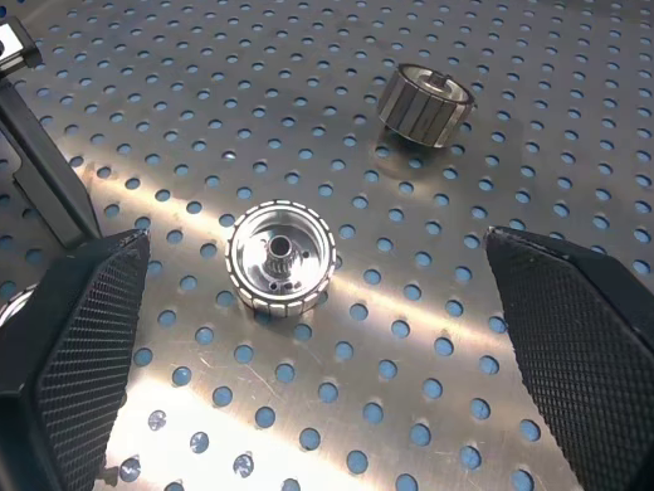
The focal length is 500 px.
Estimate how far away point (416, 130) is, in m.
0.265
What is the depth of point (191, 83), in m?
0.310
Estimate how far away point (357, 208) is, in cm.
25.3
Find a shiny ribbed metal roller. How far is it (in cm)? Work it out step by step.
Position in the image: (423, 106)
Edge pixels: (387, 83), (458, 125)
Apparent size = sqrt((458 - 387)**2 + (125 - 83)**2) = 82 px
Real size ~ 4.4 cm
Depth = focal length * real size / apparent size = 500 * 4.4 / 82 = 26.8 cm
